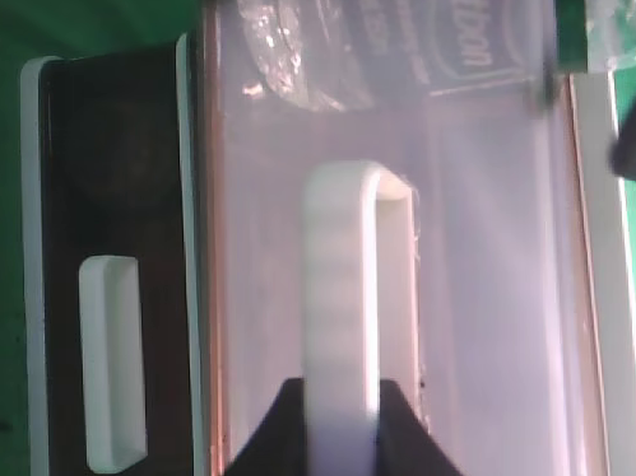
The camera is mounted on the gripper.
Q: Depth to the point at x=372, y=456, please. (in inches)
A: 3.7in from the camera.
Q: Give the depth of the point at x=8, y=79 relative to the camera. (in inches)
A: I'd say 14.0in.
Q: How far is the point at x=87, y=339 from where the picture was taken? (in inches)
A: About 10.7in from the camera.
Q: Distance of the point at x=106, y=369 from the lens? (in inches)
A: 10.6in, roughly.
